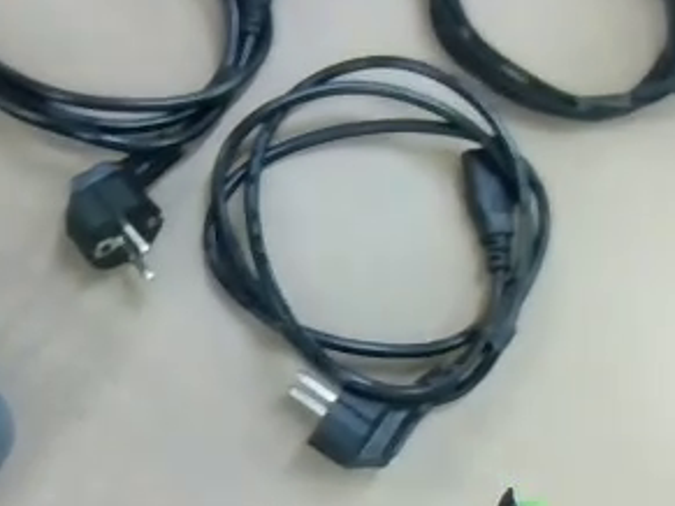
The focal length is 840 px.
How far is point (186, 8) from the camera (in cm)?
39.5
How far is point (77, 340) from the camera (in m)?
0.356
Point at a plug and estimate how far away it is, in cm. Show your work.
Position in the image: (117, 221)
Endpoints: (104, 269), (123, 166)
Size in pixels = √((123 - 104)² + (269 - 166)²) = 105 px
Real size ≈ 4.5 cm
Distance from the camera = focal length × real size / size in pixels = 840 × 4.5 / 105 = 36.0 cm
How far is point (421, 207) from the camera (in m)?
0.392
